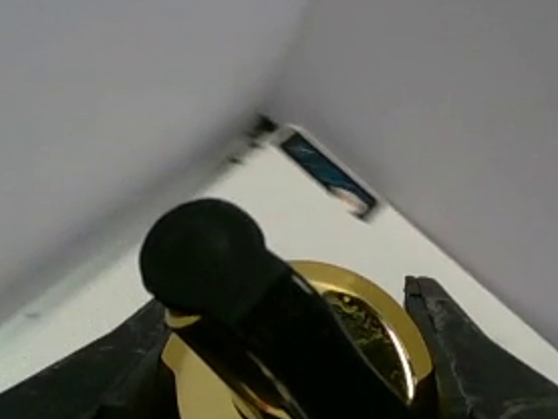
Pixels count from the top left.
| true distance the surface at (345, 256) to the surface at (21, 148) | 31.6 centimetres |
| camera-to-surface at (21, 148) distance | 44.7 centimetres |
| range to the surface at (45, 33) | 39.1 centimetres |
| the surface at (532, 297) depth | 70.9 centimetres |
| depth of the surface at (345, 256) | 68.1 centimetres |
| the surface at (357, 158) range from camera | 73.6 centimetres |
| the surface at (512, 415) distance to camera | 7.6 centimetres |
| measured depth of the surface at (115, 289) | 59.5 centimetres |
